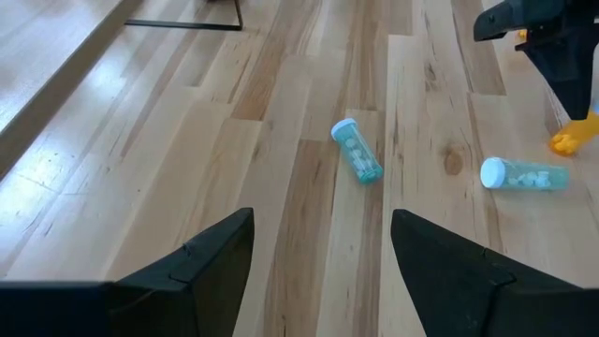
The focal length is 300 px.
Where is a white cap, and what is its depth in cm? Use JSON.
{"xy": [493, 167], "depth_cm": 26.6}
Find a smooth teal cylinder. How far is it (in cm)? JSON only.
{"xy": [358, 154], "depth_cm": 28.9}
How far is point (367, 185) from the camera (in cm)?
28.3
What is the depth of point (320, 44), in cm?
40.3
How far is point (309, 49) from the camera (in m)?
0.399
